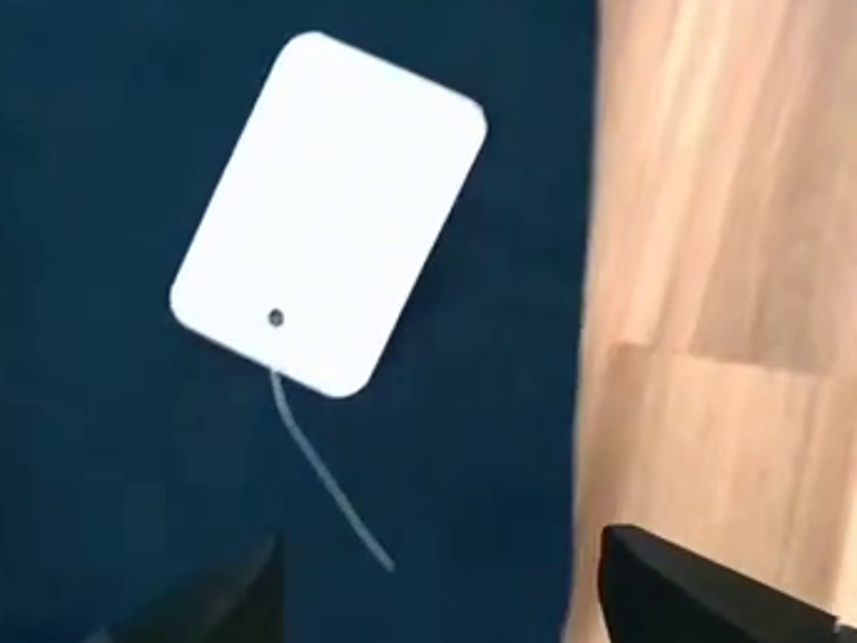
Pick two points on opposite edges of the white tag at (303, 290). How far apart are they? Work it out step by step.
True span ≈ 3.7 cm
Edges: (180, 264), (402, 311)
Span in the image = √((402 - 180)² + (311 - 264)²) = 227 px
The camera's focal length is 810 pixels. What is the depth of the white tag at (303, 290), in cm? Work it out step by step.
Distance from the camera = focal length · true span / span in the image = 810 · 3.7 / 227 = 13.2 cm
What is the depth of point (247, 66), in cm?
12.8
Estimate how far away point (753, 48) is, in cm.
12.2
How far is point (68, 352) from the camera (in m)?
0.135
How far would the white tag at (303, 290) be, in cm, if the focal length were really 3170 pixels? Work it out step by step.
Distance from the camera = focal length · true span / span in the image = 3170 · 3.7 / 227 = 51.7 cm
